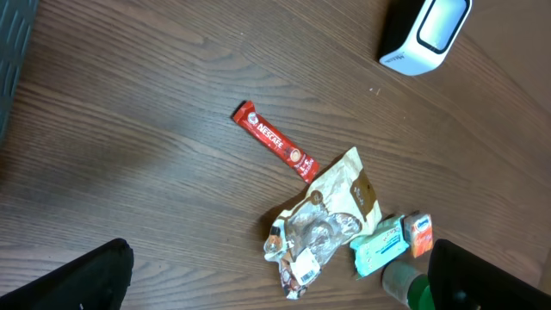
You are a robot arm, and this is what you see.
Query: Checking: how far is pixel (x=533, y=130) from my camera right now?
1: 71.9 centimeters
2: 44.1 centimeters
3: 27.1 centimeters
4: 117.1 centimeters
Result: 1
Query: Hey, which is nearer the camera, pixel (x=234, y=96) or pixel (x=411, y=282)?
1: pixel (x=234, y=96)
2: pixel (x=411, y=282)
Result: 1
Query: Depth-wise, pixel (x=170, y=219) or pixel (x=27, y=147): which comes first?
1: pixel (x=170, y=219)
2: pixel (x=27, y=147)
Result: 2
Query: At what distance from the camera does pixel (x=174, y=129) appear?
1: 51.1 centimeters
2: 34.0 centimeters
Result: 2
Query: Distance between pixel (x=170, y=219) and pixel (x=533, y=130) please
1: 300.6 centimeters
2: 89.2 centimeters
3: 163.8 centimeters
4: 551.8 centimeters
Result: 2
Query: Estimate the real-world distance between pixel (x=27, y=147) and pixel (x=234, y=96).
1: 35.3 centimeters
2: 22.7 centimeters
Result: 2
Query: Give me the range from the camera to pixel (x=51, y=246).
1: 13.7 centimeters
2: 30.0 centimeters
3: 143.3 centimeters
4: 65.6 centimeters
Result: 2
